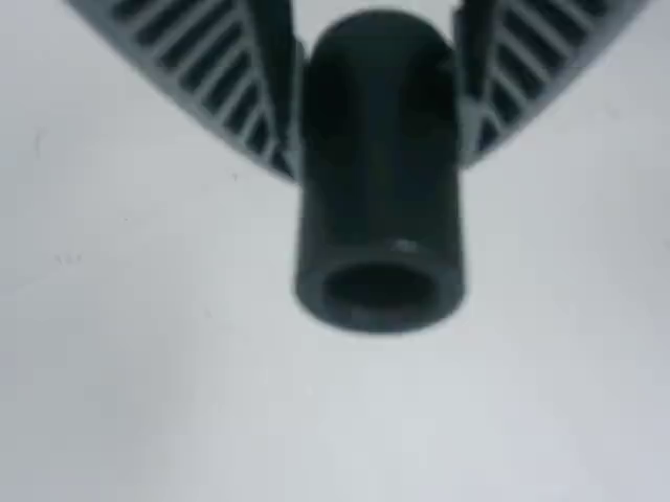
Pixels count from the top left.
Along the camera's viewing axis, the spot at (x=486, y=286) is 26 cm out.
